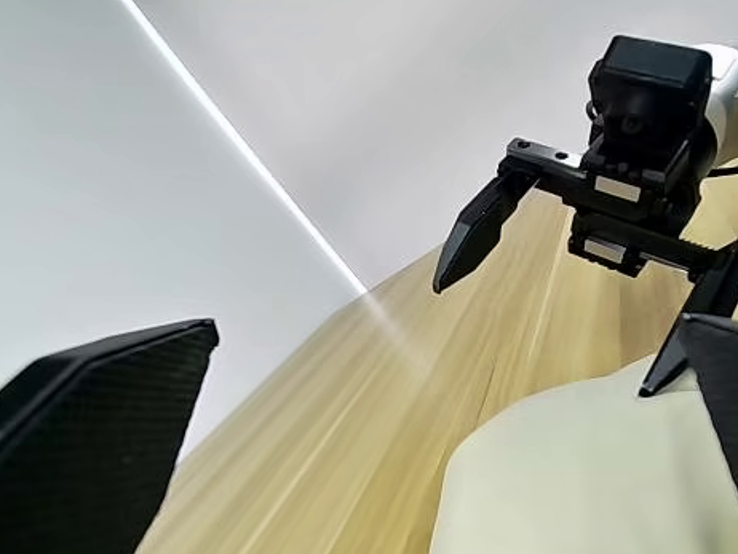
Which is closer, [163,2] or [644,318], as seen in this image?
[644,318]

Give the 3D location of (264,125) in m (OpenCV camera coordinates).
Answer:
(-0.212, -0.314, 1.033)

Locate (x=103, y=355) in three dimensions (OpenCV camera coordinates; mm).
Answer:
(-36, 11, 72)

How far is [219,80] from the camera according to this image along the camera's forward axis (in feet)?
3.375

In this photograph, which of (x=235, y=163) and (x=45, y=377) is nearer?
(x=45, y=377)

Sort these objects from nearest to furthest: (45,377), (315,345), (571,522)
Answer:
(45,377) < (571,522) < (315,345)

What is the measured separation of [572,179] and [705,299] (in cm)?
8.0

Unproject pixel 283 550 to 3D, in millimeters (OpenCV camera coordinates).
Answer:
(-58, 191, 351)

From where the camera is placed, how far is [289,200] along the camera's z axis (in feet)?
3.555

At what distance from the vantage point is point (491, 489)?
0.262 m

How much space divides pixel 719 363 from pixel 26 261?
0.837 metres

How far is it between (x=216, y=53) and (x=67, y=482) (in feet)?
3.571

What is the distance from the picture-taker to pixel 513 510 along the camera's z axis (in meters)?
0.240

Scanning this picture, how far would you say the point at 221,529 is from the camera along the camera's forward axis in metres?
0.449

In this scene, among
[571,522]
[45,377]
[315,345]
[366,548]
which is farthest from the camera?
[315,345]

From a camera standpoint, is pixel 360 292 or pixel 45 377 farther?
pixel 360 292

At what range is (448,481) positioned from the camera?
29.4 cm

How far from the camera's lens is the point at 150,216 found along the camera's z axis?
34.58 inches

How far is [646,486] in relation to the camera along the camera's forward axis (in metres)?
0.202

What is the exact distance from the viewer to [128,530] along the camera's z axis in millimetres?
76

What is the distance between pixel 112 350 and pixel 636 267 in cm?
23.0

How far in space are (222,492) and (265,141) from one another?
720 mm
